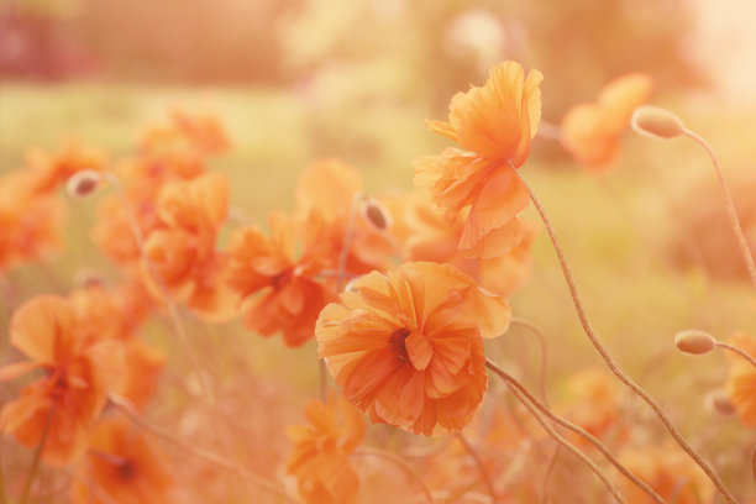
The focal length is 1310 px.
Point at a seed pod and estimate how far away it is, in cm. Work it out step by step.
Position in the image: (656, 122)
Endpoints: (633, 116), (684, 129)
Size in the image = sqrt((684 - 633)**2 + (129 - 116)**2) = 53 px
Real size ~ 1.8 cm
Depth = focal length * real size / size in the image = 1310 * 1.8 / 53 = 44.5 cm
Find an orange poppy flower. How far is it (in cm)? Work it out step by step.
Position in the image: (487, 158)
Endpoints: (467, 255), (504, 62)
Size in the image = sqrt((504 - 467)**2 + (255 - 62)**2) = 197 px
Real size ~ 6.1 cm
Depth = focal length * real size / size in the image = 1310 * 6.1 / 197 = 40.6 cm
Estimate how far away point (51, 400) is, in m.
0.50
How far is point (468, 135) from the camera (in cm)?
40.3
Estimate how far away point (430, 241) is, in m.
0.53
